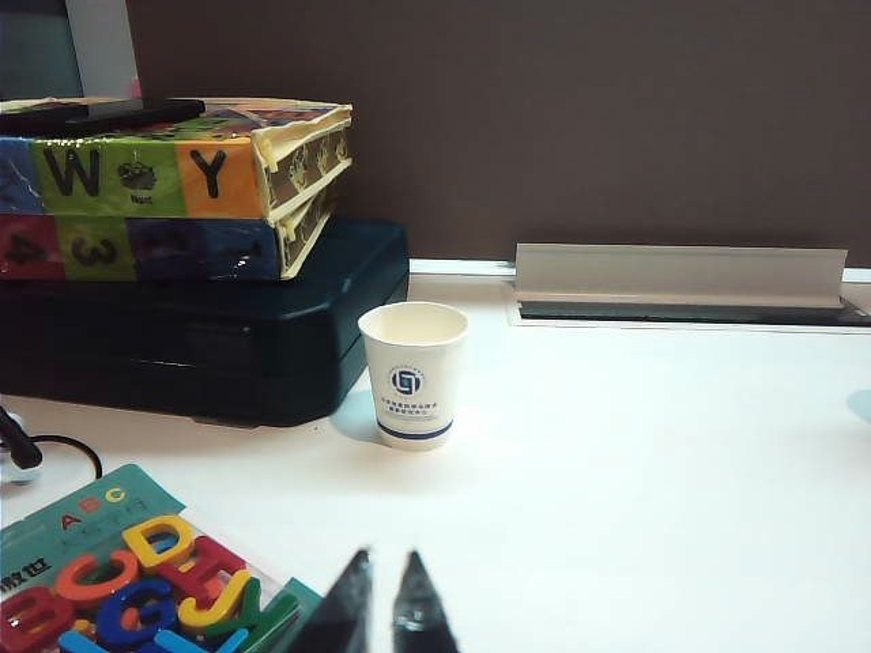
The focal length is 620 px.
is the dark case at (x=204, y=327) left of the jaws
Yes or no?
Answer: Yes
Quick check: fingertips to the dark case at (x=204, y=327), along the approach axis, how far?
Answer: 30.1 centimeters
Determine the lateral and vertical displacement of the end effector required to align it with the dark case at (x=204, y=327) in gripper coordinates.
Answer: Left by 15.8 centimeters, down by 12.3 centimeters
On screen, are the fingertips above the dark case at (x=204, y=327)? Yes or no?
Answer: No
